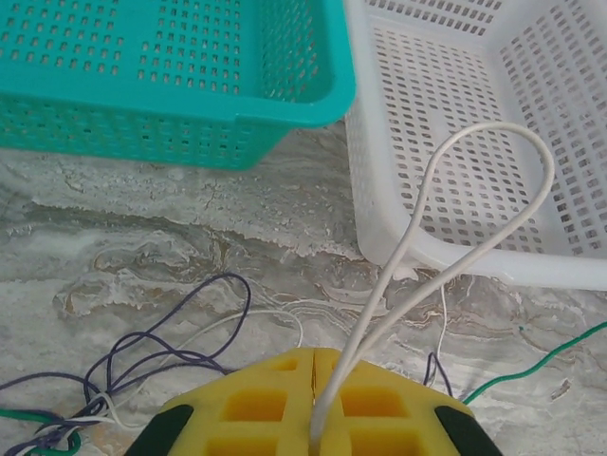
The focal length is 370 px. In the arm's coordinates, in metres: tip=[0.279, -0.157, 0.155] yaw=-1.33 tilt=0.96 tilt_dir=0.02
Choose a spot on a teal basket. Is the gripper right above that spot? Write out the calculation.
Teal basket: at (220, 106)
Going straight down, the gripper lands at: (239, 398)
Error right in the picture ≈ -0.033 m
Error up in the picture ≈ 0.110 m
Picture right, in the arm's axes = (cos(yaw), sin(yaw)) = (cos(-1.33), sin(-1.33)) = (0.238, -0.971)
Picture up, in the arm's axes = (-sin(yaw), cos(yaw)) = (0.971, 0.238)
Move = error right · picture right + error up · picture up = -0.033 · (0.238, -0.971) + 0.110 · (0.971, 0.238) = (0.099, 0.058) m
Target = tip + move = (0.279, -0.157) + (0.099, 0.058) = (0.378, -0.099) m
Distance to move = √(0.099² + 0.058²) = 0.115 m
Lined up (within 0.02 m)? 0.115 ≥ 0.02, so no
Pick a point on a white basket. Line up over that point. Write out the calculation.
White basket: at (446, 66)
Going straight down, the gripper lands at: (239, 398)
Error right in the picture ≈ 0.185 m
Error up in the picture ≈ 0.323 m
Picture right, in the arm's axes = (cos(yaw), sin(yaw)) = (cos(-1.33), sin(-1.33)) = (0.238, -0.971)
Picture up, in the arm's axes = (-sin(yaw), cos(yaw)) = (0.971, 0.238)
Move = error right · picture right + error up · picture up = 0.185 · (0.238, -0.971) + 0.323 · (0.971, 0.238) = (0.358, -0.103) m
Target = tip + move = (0.279, -0.157) + (0.358, -0.103) = (0.637, -0.260) m
Distance to move = √(0.358² + (-0.103)²) = 0.373 m
Lined up before moving (within 0.02 m)? 0.373 ≥ 0.02, so no
